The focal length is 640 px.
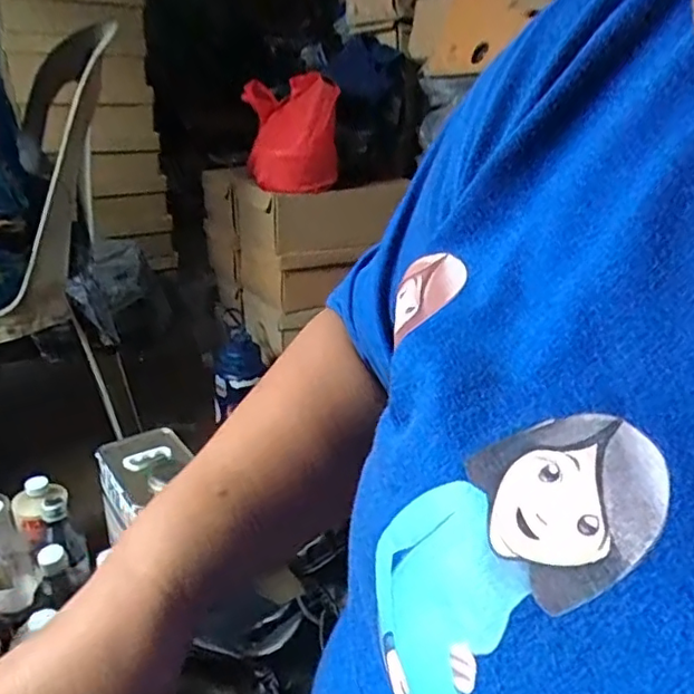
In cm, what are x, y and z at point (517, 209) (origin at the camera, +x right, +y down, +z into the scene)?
(5.5, -4.4, 20.7)

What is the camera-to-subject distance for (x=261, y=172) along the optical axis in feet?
3.470

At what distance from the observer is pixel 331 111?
1065mm

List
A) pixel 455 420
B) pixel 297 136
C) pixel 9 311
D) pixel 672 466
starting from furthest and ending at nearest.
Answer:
1. pixel 297 136
2. pixel 9 311
3. pixel 455 420
4. pixel 672 466

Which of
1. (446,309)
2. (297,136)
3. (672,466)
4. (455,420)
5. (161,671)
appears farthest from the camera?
(297,136)

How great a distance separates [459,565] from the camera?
153 millimetres

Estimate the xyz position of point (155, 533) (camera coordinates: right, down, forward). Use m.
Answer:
(-0.079, 0.077, 0.267)

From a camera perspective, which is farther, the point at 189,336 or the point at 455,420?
the point at 189,336

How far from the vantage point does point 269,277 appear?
123.0cm

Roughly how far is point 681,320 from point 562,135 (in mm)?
70

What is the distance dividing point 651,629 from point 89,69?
0.942 meters

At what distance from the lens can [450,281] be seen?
0.217 m

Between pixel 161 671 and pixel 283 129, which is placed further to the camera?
pixel 283 129

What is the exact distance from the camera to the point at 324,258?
1152 mm

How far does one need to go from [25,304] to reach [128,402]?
1.040 feet

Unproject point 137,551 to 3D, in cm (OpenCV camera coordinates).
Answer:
(-8.5, 8.3, 26.2)

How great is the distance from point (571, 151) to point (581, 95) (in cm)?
1.6

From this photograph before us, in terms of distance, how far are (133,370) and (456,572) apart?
1.533m

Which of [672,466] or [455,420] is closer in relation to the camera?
[672,466]

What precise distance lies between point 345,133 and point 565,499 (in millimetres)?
1034

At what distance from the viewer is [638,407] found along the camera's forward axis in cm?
15.6

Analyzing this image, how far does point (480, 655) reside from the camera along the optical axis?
0.459ft

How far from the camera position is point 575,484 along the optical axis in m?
0.151
